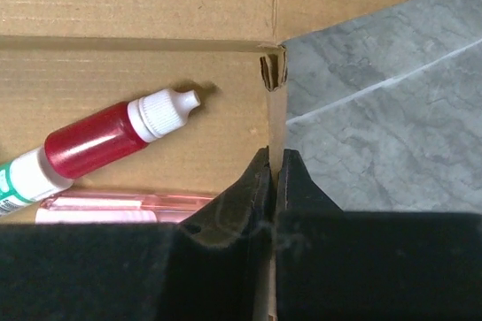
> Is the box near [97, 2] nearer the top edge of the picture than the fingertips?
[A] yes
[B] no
A
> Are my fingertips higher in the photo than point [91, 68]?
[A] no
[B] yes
A
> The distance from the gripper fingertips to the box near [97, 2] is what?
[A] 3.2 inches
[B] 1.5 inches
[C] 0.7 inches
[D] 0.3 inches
A
